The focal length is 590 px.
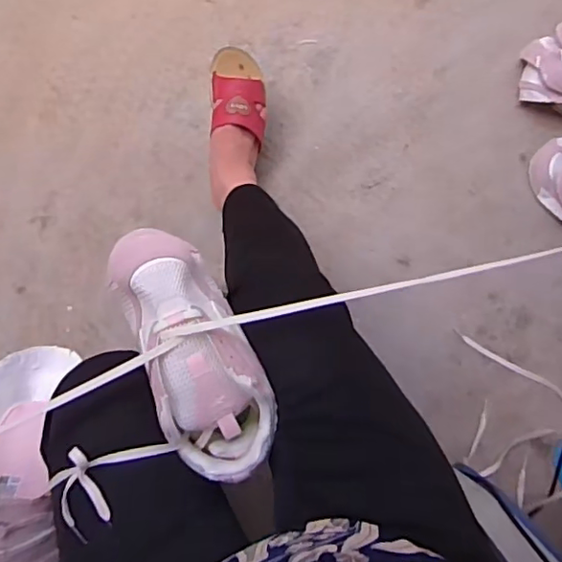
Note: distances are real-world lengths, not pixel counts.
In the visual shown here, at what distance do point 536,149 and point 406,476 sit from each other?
0.65 m

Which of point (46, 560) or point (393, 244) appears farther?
point (393, 244)

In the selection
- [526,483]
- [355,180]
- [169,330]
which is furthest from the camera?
[355,180]

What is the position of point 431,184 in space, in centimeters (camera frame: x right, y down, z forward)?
(24.4, -15.7, 94.5)

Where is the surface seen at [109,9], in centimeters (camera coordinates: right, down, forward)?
(-30.6, -48.6, 104.5)

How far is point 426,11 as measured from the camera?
1031mm

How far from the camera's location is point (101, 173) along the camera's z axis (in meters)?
0.98

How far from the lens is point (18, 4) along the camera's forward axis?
1048 millimetres

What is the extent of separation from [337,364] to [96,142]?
2.049ft

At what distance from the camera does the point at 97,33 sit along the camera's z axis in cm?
103.8

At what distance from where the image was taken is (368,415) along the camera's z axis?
590 millimetres

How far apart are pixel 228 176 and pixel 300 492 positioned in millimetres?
461

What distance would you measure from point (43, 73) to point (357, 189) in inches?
22.77

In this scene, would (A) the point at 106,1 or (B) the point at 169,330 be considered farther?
(A) the point at 106,1

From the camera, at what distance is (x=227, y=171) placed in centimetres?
85.3

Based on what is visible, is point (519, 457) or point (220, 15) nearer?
point (519, 457)

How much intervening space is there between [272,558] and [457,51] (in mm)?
883

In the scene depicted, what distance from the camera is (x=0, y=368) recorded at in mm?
703

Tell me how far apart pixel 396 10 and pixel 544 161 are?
0.38m

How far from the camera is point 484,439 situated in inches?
33.98

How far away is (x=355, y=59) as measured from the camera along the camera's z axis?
1.02m

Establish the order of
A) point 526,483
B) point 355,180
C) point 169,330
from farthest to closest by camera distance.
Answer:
point 355,180, point 526,483, point 169,330

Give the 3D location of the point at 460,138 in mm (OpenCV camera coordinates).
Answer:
(302, -239, 972)
